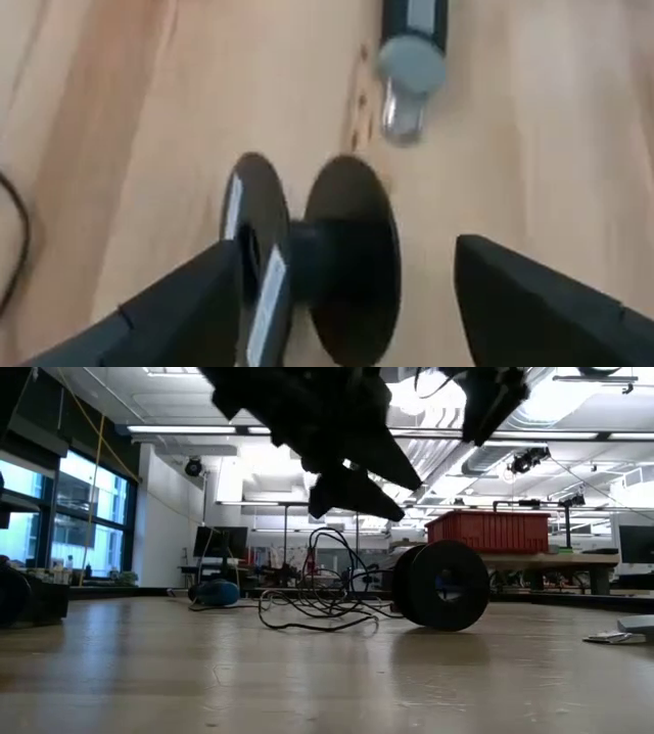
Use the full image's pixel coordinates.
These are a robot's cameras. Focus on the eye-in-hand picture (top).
the small black reel near <316, 265> fingertip range - 6.2 centimeters
